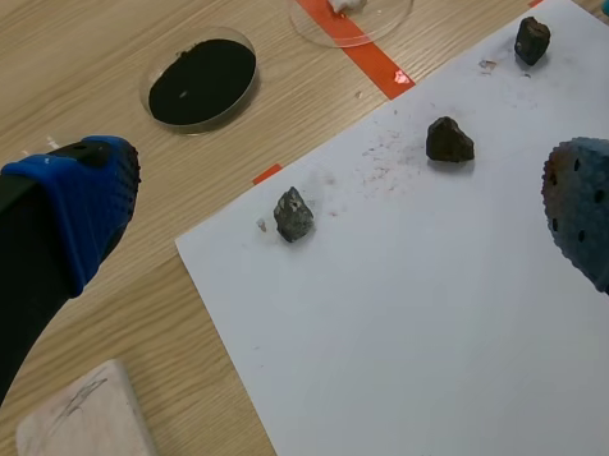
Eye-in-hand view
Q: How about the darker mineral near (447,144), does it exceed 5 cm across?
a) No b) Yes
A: a
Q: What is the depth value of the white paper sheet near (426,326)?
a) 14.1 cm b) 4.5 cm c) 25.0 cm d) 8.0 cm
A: c
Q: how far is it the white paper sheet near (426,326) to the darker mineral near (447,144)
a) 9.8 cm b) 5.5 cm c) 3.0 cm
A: a
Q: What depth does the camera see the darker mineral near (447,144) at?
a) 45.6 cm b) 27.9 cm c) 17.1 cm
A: b
